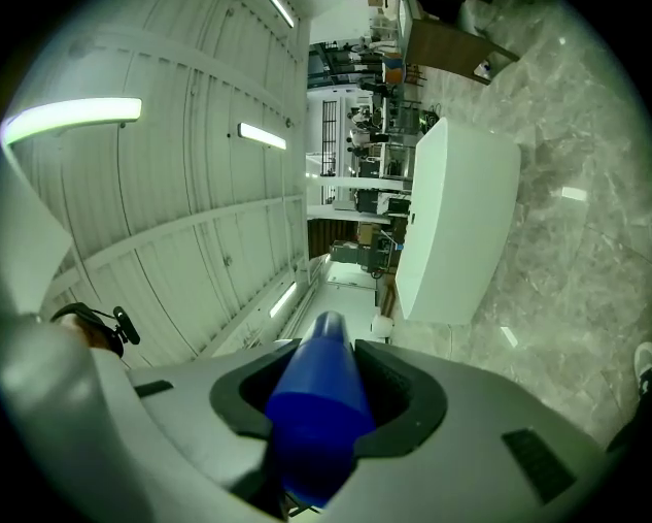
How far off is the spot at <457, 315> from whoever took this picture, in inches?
38.3 inches

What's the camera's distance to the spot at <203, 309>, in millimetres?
1731 millimetres

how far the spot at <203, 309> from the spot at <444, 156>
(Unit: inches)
111.7 inches

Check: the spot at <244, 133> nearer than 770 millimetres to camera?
no

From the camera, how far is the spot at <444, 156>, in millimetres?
652 millimetres

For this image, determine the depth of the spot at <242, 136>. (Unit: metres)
1.539 metres

